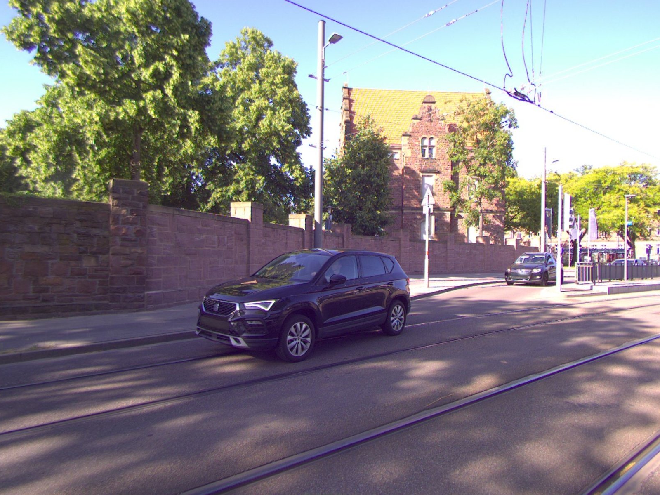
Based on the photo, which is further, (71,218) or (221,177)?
(221,177)

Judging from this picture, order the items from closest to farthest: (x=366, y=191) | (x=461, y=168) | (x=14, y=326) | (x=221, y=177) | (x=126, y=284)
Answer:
(x=14, y=326) < (x=126, y=284) < (x=366, y=191) < (x=221, y=177) < (x=461, y=168)

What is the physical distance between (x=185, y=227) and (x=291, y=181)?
24966 millimetres

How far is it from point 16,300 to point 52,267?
2.72ft

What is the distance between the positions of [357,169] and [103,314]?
19.2m

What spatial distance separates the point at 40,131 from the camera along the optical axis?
14.0 metres

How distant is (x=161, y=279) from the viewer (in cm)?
945

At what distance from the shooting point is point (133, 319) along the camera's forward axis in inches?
303

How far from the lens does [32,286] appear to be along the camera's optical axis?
25.9ft

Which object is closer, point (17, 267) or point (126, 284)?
point (17, 267)

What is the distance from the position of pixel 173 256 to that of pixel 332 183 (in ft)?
56.2

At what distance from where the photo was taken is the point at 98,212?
8.56m

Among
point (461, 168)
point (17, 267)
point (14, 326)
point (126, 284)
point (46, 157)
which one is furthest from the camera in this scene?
point (461, 168)

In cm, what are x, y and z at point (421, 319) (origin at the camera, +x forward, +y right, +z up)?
(940, 211, -159)

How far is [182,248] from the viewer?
10.1 meters

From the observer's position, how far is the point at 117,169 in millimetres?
19218

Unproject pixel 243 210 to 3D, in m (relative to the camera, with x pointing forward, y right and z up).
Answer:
(12.81, -2.73, 1.12)

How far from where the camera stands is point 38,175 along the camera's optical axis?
1433 cm

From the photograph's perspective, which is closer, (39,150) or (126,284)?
(126,284)

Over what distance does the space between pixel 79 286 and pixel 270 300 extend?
5.01 metres

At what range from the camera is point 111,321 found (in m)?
7.49

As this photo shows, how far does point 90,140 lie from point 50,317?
30.5 ft

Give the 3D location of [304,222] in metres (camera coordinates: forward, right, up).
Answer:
(16.56, -1.06, 0.96)
